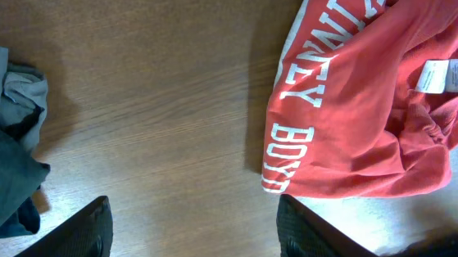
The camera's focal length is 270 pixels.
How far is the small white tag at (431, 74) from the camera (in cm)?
27.0
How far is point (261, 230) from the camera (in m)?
0.366
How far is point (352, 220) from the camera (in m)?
0.378
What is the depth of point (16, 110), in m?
0.253
